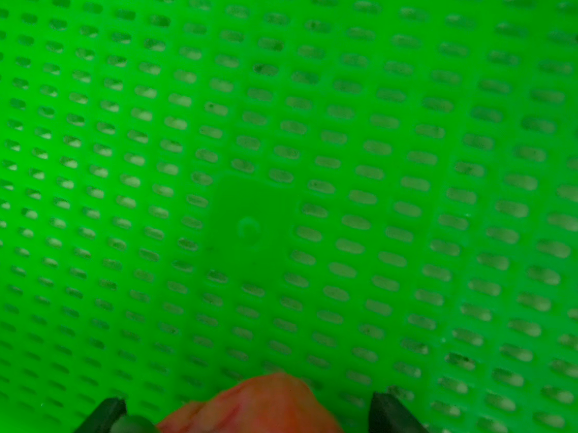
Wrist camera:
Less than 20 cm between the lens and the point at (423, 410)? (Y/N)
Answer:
Y.
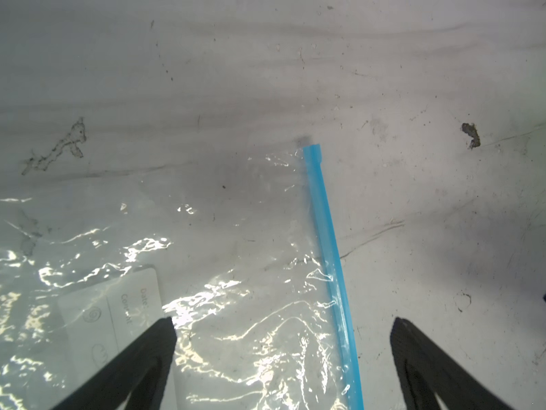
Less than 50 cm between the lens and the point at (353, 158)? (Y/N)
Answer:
Y.
